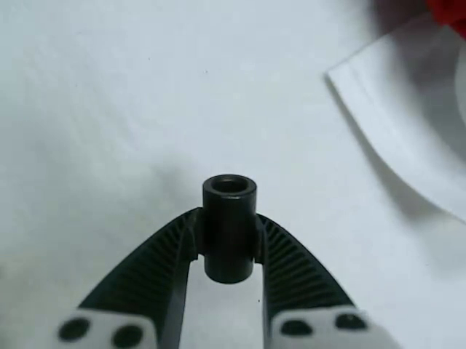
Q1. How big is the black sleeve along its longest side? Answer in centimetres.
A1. About 4.3 cm.

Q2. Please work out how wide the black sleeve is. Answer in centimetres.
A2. 2.2 cm, roughly.

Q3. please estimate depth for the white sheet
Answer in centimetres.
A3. It's about 15.8 cm away.

